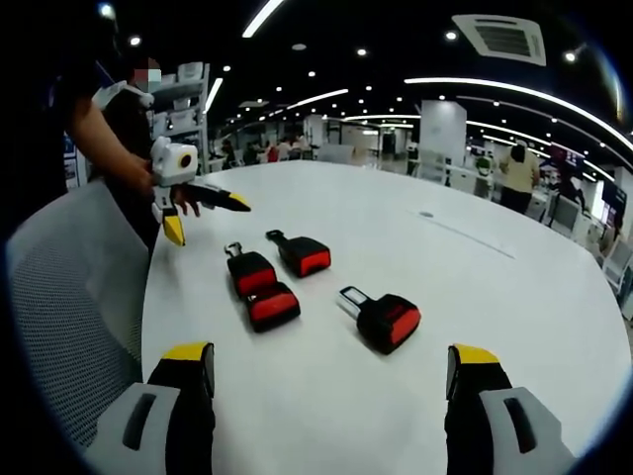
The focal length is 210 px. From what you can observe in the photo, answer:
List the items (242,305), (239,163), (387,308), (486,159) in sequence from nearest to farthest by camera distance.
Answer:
1. (387,308)
2. (242,305)
3. (486,159)
4. (239,163)

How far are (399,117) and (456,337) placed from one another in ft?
21.556

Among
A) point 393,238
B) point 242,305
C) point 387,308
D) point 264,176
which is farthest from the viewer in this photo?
point 264,176

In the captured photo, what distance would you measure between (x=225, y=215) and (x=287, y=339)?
420mm

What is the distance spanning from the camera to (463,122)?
3491mm

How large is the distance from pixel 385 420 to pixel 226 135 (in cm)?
700.4

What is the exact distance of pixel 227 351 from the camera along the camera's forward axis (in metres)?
0.166

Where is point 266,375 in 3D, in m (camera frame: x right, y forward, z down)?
(-0.048, 0.149, 0.110)

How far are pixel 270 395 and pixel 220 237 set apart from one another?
32.9 centimetres

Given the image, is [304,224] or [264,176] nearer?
[304,224]

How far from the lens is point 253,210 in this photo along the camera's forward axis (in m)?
0.524

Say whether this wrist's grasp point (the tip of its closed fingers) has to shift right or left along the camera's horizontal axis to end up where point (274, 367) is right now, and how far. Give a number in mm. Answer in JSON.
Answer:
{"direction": "left", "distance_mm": 46}

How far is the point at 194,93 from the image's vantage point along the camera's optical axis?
5.080 ft

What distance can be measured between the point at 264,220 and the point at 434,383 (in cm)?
43.6

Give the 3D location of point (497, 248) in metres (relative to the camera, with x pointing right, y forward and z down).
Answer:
(0.382, 0.345, 0.007)

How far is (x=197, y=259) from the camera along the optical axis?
30.7 centimetres

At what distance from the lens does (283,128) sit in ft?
19.098

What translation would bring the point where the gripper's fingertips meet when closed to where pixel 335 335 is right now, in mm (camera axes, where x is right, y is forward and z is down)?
(8, 65, 26)

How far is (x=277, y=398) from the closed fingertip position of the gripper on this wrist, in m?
0.072

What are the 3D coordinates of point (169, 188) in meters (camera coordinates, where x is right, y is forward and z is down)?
(-0.236, 0.250, -0.087)

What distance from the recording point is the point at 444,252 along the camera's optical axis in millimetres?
331

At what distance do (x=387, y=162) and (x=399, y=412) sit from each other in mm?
5877

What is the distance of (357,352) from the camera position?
0.173m

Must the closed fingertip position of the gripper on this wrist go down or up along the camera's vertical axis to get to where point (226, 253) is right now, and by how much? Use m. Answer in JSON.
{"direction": "up", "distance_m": 0.048}

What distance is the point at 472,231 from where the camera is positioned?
0.425 meters

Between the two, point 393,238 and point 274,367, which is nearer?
point 274,367

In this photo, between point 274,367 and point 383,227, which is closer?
point 274,367
